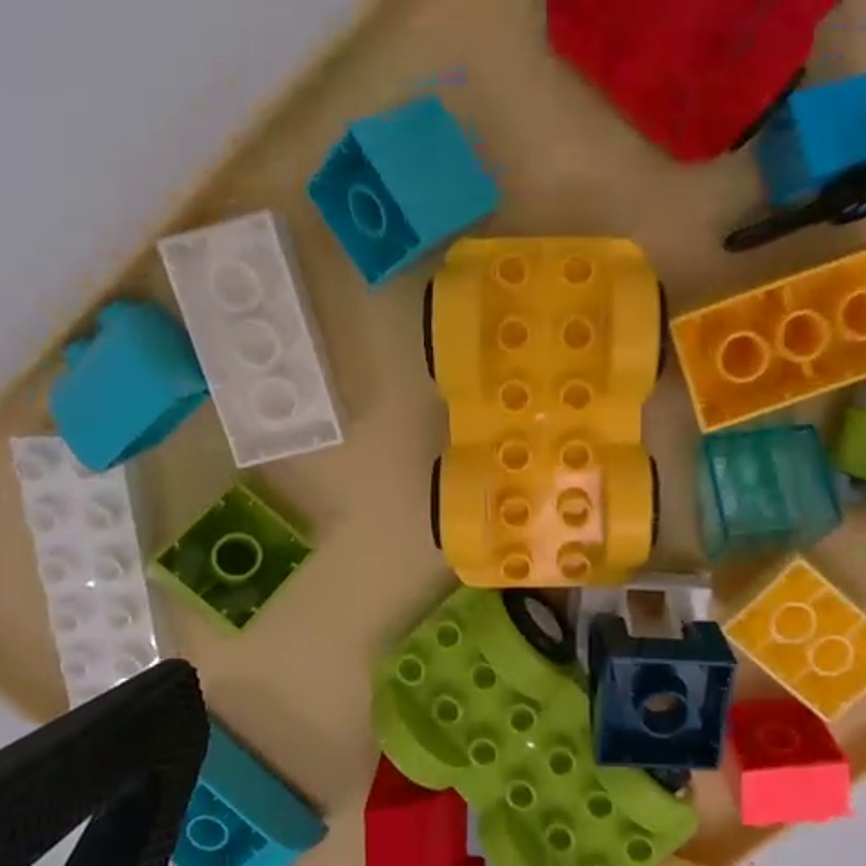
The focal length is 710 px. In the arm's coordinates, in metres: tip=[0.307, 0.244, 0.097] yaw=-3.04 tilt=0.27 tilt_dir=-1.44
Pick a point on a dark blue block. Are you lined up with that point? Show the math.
Dark blue block: pixel (659, 690)
Going straight down, the gripper lands at: (545, 503)
Gap right in the picture: about 0.029 m
Gap up in the picture: about -0.044 m
Picture right, in the arm's axes = (cos(yaw), sin(yaw)) = (cos(-3.04), sin(-3.04)) = (-0.995, -0.101)
Picture up, in the arm's axes = (-sin(yaw), cos(yaw)) = (0.101, -0.995)
Move = gap right * picture right + gap up * picture up = 0.029 * (-0.995, -0.101) + (-0.044) * (0.101, -0.995) = (-0.033, 0.041) m
Target = tip + move = (0.307, 0.244) + (-0.033, 0.041) = (0.274, 0.285) m
Length of the move = sqrt((-0.033)^2 + 0.041^2) = 0.053 m
Lined up (within 0.02 m)? 0.053 >= 0.02, so no
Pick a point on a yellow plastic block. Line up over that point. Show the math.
Yellow plastic block: pixel (839, 323)
Going straight down, the gripper lands at: (545, 503)
Gap right in the picture: about 0.077 m
Gap up in the picture: about 0.046 m
Picture right, in the arm's axes = (cos(yaw), sin(yaw)) = (cos(-3.04), sin(-3.04)) = (-0.995, -0.101)
Picture up, in the arm's axes = (-sin(yaw), cos(yaw)) = (0.101, -0.995)
Move = gap right * picture right + gap up * picture up = 0.077 * (-0.995, -0.101) + 0.046 * (0.101, -0.995) = (-0.072, -0.054) m
Target = tip + move = (0.307, 0.244) + (-0.072, -0.054) = (0.235, 0.190) m
Length of the move = sqrt((-0.072)^2 + (-0.054)^2) = 0.090 m
Lined up before the move (within 0.02 m)? 0.090 >= 0.02, so no
